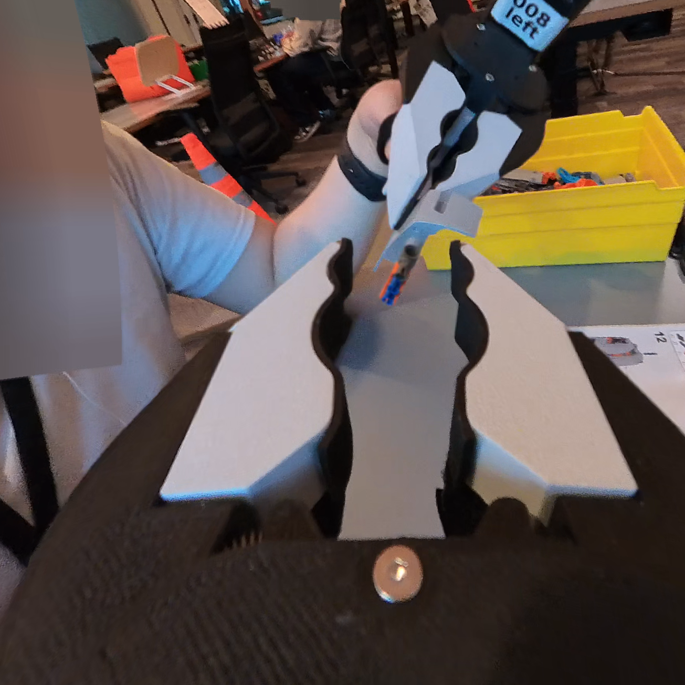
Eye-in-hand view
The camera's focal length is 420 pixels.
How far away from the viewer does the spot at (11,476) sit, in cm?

34

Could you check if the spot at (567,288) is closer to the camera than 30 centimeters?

no

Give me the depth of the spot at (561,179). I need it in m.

0.52

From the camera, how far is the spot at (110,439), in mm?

390

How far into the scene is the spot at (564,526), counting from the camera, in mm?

61

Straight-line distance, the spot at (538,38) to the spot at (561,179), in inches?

14

